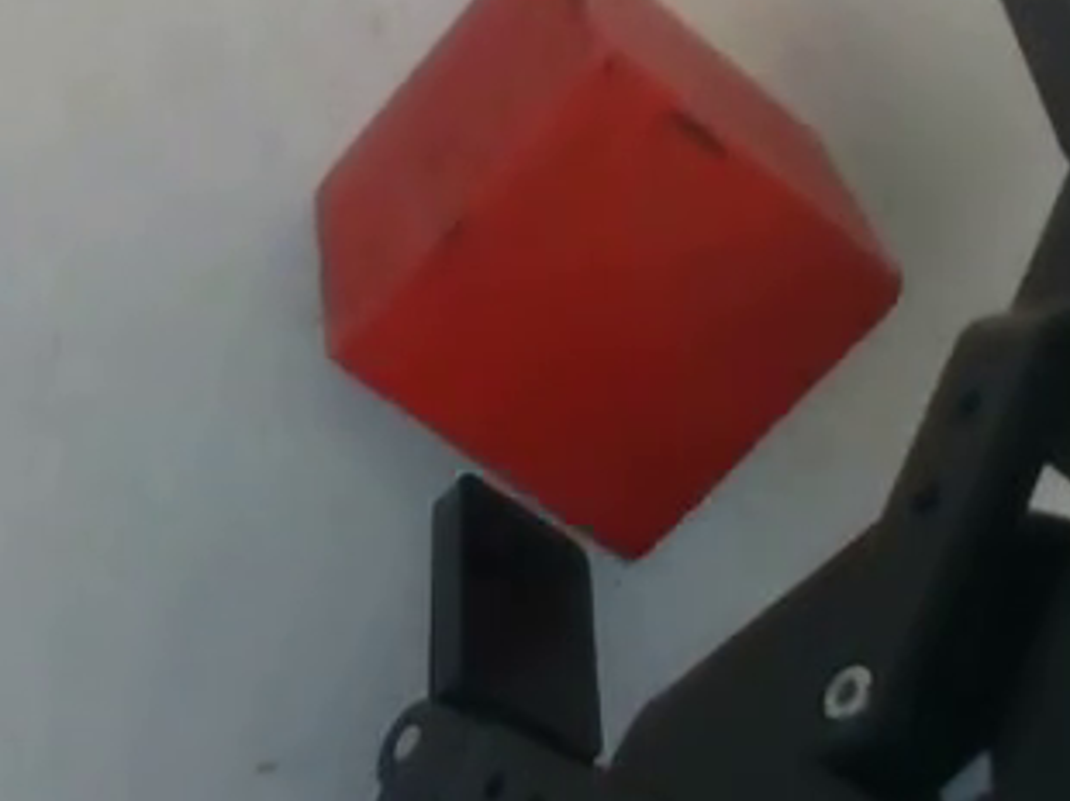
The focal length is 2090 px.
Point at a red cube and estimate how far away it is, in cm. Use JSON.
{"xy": [598, 264], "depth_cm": 23.8}
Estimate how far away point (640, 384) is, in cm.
24.7
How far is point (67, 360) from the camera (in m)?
0.290
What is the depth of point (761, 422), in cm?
25.3
